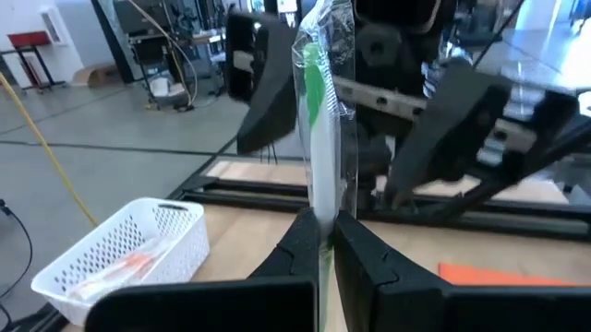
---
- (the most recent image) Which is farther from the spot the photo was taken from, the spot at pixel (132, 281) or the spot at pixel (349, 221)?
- The spot at pixel (132, 281)
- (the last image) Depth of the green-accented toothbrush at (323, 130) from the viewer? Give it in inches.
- 3.8 inches
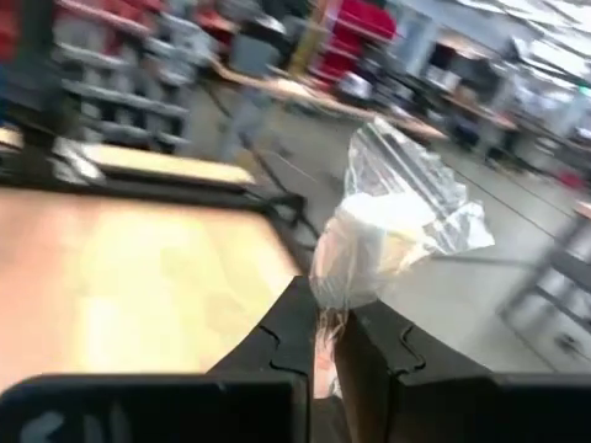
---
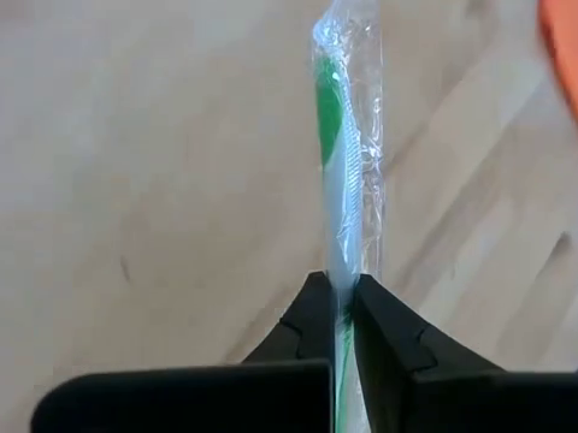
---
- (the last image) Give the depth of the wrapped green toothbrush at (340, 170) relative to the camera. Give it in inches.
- 4.0 inches
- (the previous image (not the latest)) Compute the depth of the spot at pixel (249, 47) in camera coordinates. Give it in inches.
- 81.6 inches
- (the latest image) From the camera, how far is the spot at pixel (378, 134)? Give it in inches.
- 7.7 inches
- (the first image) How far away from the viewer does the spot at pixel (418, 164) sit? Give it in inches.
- 4.7 inches
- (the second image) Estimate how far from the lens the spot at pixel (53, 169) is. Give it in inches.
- 21.4 inches
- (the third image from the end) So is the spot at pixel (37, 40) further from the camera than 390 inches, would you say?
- Nope
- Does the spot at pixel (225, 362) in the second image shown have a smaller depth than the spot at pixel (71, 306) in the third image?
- Yep
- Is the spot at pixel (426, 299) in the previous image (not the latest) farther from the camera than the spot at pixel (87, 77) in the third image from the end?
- Nope
